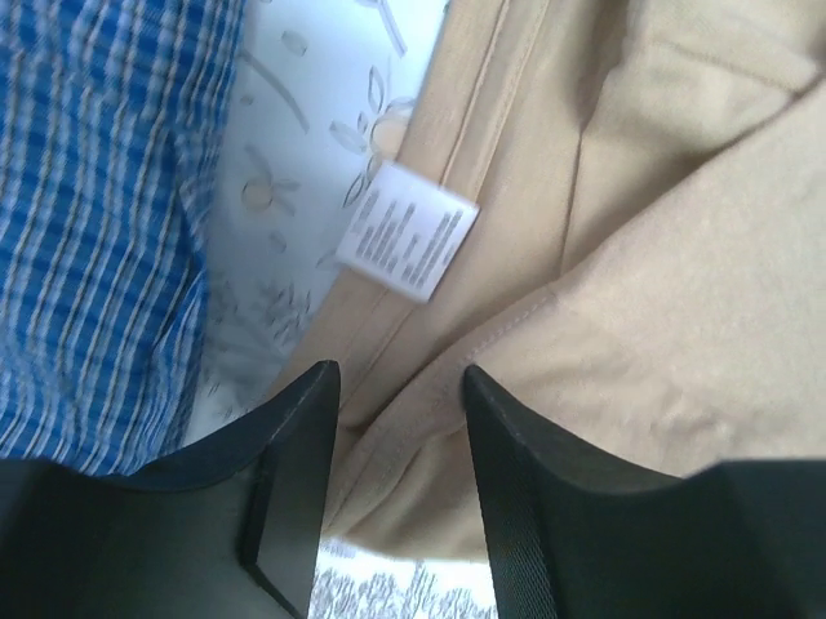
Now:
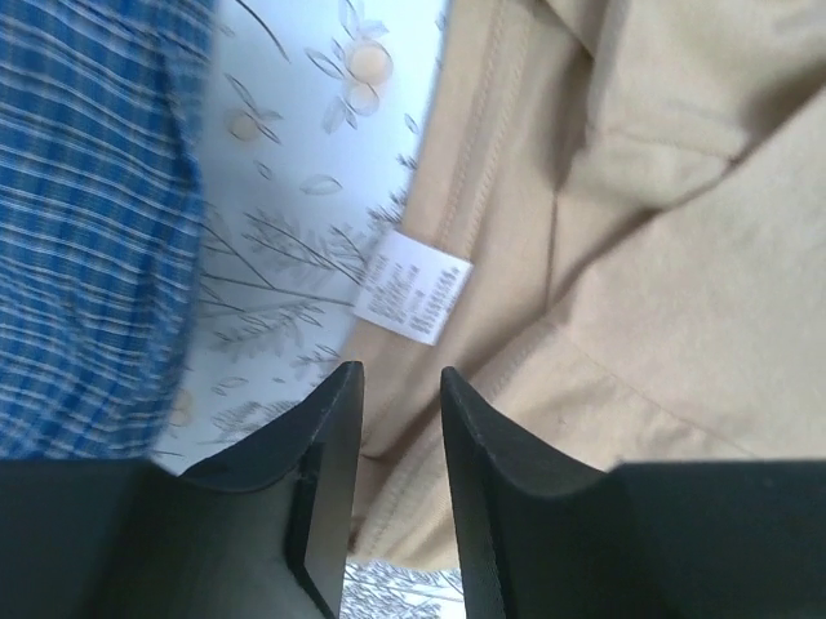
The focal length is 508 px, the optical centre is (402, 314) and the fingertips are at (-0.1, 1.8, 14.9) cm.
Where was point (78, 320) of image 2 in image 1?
[73, 400]
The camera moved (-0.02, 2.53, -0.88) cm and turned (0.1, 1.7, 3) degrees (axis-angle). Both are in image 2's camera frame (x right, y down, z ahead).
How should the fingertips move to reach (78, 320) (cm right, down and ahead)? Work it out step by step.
Match in image 1: (73, 400)
Lens distortion: small
Without the rotation = (73, 400) rotated by (-0.1, -1.7, -3) degrees = (56, 420)
Disparity in y = 420 - 320 = 100 px
Pixels from centre = 420 - 314 = 106 px
Depth = (focal length × move down - pixels from centre × move ahead) / disparity = (508 × 2.53 - 106 × (-0.88)) / 100 = (1285.24 - (-93.28)) / 100 = 1378.52 / 100 = 13.8 cm
Right of the camera = (x - centre x) × depth / focal length = (78 - 402) × 13.8 / 508 = -8.8 cm
Down from the camera = (y - centre y) × depth / focal length = (320 - 314) × 13.8 / 508 = 0.2 cm
Offset = (right, down, depth) - fingertips = (-8.8, 0.2, 13.8) - (-0.1, 1.8, 14.9) = (-8.7, -1.6, -1.1) cm
Would the fingertips close on that exact spot? no
